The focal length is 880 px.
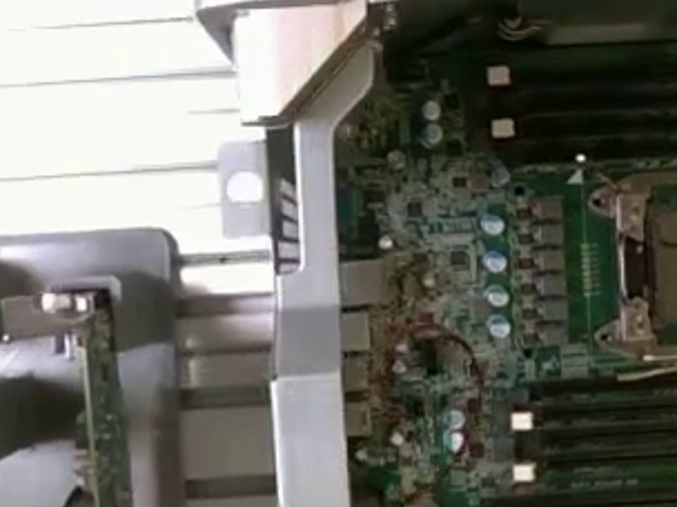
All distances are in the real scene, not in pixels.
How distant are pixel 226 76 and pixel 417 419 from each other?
0.544ft

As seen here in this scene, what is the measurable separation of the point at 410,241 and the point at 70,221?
147mm

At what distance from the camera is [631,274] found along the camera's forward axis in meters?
0.351

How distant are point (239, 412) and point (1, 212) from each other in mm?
134

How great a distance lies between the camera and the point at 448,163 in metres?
0.360

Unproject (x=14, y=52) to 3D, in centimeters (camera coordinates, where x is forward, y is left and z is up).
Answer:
(38.5, 13.8, 8.6)

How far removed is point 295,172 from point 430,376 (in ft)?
0.514

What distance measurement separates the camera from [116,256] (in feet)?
1.243

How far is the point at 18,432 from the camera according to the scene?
1.206 ft

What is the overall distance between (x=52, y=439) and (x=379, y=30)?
0.239 m

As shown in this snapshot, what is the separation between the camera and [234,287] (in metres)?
0.380

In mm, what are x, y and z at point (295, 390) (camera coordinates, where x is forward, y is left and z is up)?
(208, 10, -33)

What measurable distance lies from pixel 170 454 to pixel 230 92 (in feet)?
0.518

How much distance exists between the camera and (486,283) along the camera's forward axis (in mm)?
357

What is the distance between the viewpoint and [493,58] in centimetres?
35.7

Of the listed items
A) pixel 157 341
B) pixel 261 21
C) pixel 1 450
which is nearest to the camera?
pixel 261 21

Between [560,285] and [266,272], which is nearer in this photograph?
[560,285]

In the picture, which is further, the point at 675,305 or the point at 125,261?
the point at 125,261

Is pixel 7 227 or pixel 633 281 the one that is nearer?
pixel 633 281

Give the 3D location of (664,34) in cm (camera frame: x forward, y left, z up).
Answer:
(35.1, -13.2, 8.8)

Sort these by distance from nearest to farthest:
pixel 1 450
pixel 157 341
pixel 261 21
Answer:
pixel 261 21 < pixel 1 450 < pixel 157 341

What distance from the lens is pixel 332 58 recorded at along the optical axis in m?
0.215

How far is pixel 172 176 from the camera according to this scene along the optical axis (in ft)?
1.252
